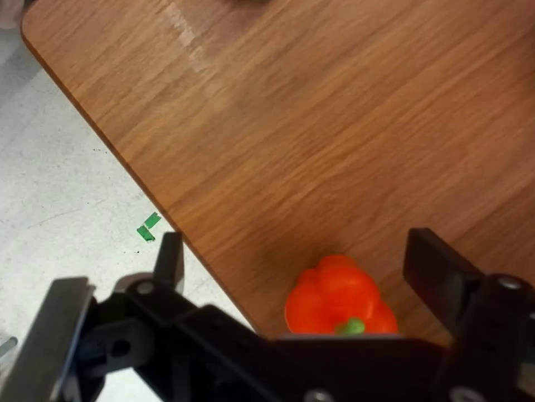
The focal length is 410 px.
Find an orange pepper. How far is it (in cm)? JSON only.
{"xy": [336, 298], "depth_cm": 18.9}
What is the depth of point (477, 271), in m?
0.128
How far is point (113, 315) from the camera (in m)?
0.112
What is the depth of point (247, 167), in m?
0.238
